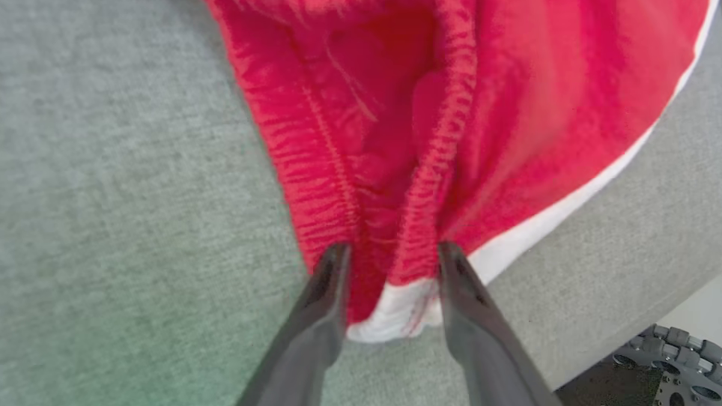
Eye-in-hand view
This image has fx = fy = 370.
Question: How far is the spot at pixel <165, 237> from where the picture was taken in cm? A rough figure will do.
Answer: The spot at pixel <165, 237> sits 8cm from the camera.

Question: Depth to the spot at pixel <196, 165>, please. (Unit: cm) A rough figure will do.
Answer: The range from the camera to the spot at pixel <196, 165> is 9cm.

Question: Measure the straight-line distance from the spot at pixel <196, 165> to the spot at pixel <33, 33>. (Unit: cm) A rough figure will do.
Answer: A straight line from the spot at pixel <196, 165> to the spot at pixel <33, 33> would be 4cm long.

